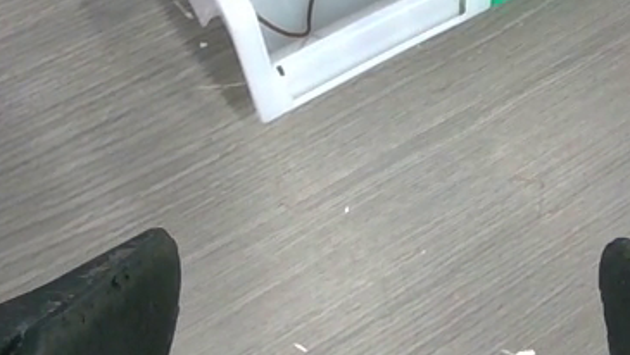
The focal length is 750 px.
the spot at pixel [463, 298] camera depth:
14.9 inches
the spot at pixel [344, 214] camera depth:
14.3 inches
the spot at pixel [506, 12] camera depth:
14.8 inches
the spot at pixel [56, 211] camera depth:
13.2 inches
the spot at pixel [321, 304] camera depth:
14.3 inches
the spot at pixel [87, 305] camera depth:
4.3 inches
